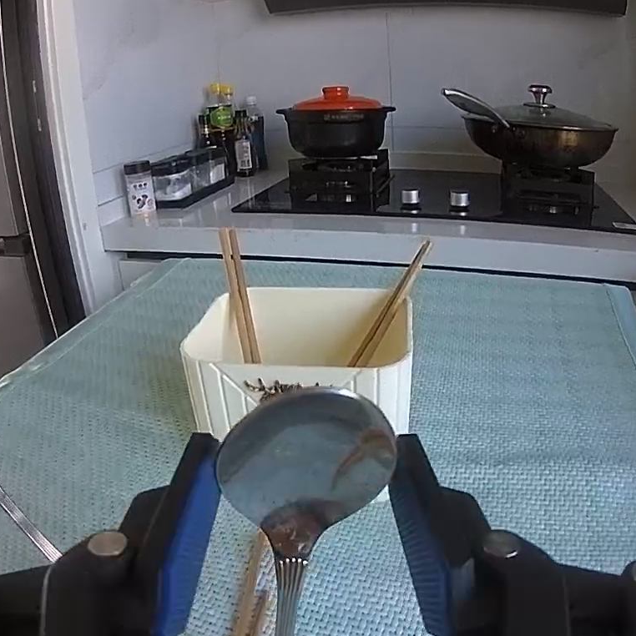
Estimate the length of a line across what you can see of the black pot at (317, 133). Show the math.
Physical size ≈ 19.4 cm
Edge pixels: (288, 133), (384, 131)
Size in the image = √((384 − 288)² + (133 − 131)²) = 96 px
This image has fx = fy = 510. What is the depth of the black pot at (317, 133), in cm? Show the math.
Depth = focal length × physical size / size in the image = 510 × 19.4 / 96 = 103.1 cm
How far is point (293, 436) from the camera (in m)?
0.111
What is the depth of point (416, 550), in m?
0.092
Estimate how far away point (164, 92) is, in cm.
108.4
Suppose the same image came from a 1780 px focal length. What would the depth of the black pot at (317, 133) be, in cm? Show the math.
Depth = focal length × physical size / size in the image = 1780 × 19.4 / 96 = 359.7 cm
